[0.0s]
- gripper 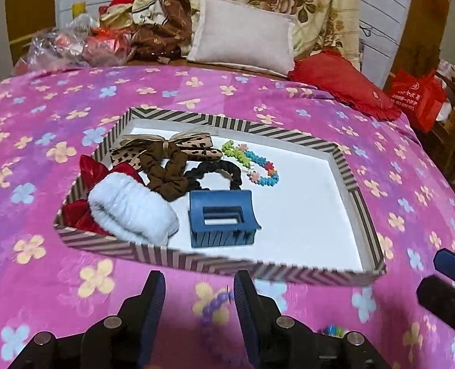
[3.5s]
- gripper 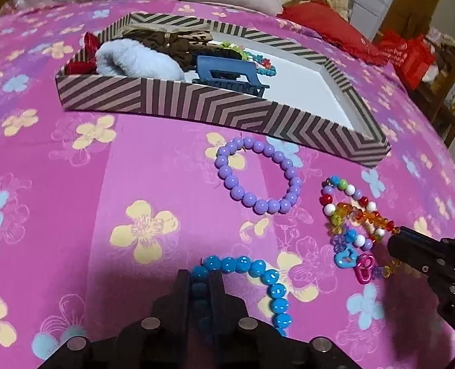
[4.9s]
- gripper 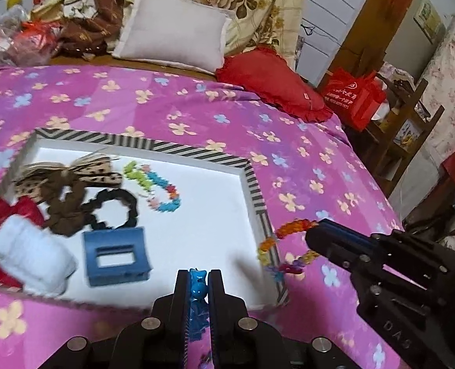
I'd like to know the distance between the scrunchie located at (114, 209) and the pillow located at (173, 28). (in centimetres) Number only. 77.0
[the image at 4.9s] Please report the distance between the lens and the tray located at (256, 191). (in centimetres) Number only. 33.6
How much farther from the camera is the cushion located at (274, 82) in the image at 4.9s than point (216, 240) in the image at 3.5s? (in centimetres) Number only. 60.1
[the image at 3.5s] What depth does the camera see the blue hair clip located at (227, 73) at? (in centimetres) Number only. 22.6
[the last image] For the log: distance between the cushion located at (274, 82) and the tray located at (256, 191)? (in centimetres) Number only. 55.3
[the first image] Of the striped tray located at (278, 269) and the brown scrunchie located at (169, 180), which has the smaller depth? striped tray
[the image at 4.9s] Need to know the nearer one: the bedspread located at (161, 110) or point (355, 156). bedspread located at (161, 110)
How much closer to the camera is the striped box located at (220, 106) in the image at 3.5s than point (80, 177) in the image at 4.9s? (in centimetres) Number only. 6.6
